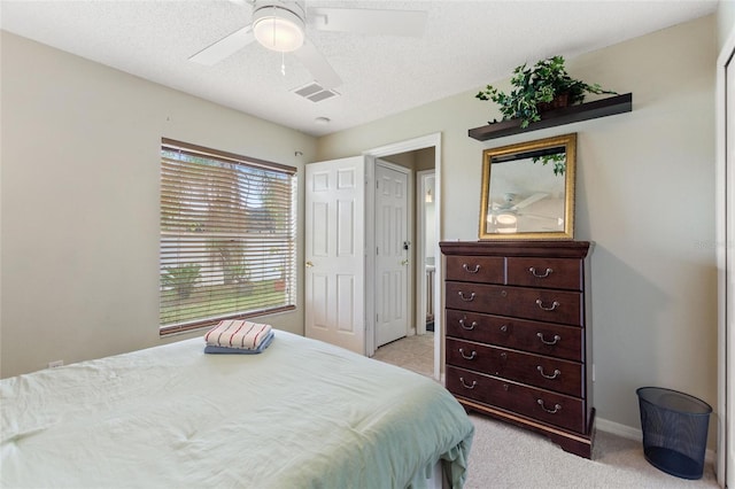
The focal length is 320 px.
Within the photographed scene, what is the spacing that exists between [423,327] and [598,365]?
98.2 inches

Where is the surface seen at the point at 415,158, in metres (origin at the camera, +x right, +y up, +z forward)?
(0.66, 1.18, 4.45)

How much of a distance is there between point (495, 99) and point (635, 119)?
0.88 metres

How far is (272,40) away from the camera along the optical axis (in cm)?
137

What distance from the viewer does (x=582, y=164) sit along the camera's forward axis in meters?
2.23

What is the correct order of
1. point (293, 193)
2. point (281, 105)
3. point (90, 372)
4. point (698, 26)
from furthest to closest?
point (293, 193) → point (281, 105) → point (698, 26) → point (90, 372)

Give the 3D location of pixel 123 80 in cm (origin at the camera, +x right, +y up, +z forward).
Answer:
(-186, 125, 246)

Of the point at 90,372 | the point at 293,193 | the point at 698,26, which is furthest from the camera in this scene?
the point at 293,193

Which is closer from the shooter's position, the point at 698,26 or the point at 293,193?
the point at 698,26

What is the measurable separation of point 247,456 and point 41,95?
2.68 metres

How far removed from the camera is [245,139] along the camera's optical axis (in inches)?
129

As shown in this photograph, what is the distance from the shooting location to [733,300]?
158 centimetres

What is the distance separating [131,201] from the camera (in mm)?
2521

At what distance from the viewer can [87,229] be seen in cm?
231

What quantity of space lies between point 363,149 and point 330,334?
6.85 feet

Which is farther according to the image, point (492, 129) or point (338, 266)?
point (338, 266)

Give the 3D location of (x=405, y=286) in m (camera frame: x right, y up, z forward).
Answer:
(0.52, -0.56, 4.33)

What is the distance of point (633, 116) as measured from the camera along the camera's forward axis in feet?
6.79

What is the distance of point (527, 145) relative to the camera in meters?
2.42

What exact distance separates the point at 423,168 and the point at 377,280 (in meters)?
1.74

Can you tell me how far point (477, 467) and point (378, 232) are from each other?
8.22 feet

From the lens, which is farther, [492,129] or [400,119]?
[400,119]

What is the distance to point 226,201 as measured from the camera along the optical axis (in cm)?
314
